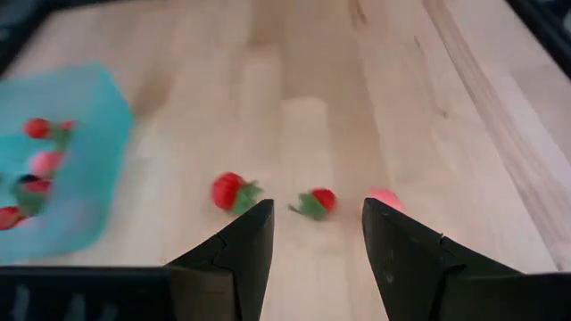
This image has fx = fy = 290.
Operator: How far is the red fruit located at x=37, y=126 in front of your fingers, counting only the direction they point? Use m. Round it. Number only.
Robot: 0.23
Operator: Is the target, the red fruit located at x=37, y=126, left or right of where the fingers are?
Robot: left
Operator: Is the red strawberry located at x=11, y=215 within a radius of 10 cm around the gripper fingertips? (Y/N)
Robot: N
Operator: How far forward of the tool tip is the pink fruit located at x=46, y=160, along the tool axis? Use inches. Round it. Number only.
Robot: 7
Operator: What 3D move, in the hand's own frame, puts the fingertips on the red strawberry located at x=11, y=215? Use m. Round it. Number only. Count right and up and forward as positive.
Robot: -0.20, -0.05, 0.08
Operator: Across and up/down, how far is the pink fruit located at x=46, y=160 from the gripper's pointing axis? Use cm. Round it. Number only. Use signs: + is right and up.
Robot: -25, -4
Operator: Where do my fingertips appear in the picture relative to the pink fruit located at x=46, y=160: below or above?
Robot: below
